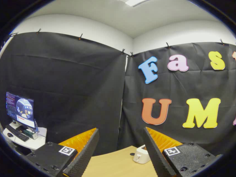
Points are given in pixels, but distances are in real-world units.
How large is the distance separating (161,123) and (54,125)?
3.306 feet

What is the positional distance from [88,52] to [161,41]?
3.890 ft

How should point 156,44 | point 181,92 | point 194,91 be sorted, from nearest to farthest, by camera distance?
point 194,91 < point 181,92 < point 156,44

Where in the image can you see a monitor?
[20, 109]

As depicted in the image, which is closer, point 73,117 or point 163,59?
point 73,117

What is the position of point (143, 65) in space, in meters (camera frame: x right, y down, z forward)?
(0.318, -0.341, 1.057)

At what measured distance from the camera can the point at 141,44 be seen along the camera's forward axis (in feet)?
5.047

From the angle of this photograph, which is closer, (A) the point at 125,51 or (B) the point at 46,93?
(B) the point at 46,93

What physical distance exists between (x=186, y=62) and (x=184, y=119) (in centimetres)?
62.5

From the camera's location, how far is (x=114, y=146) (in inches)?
34.39

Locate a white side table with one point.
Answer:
[35,143]

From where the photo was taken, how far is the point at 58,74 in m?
0.684

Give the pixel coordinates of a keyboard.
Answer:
(18, 133)

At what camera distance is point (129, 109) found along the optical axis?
993 millimetres

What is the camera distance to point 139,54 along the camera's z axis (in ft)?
3.788

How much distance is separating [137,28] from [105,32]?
2.464 ft

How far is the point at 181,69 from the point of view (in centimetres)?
68.6

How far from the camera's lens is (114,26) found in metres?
1.553

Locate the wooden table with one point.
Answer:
[112, 168]

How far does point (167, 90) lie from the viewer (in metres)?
0.766

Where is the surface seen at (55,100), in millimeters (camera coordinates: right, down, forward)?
(-558, 119, 648)
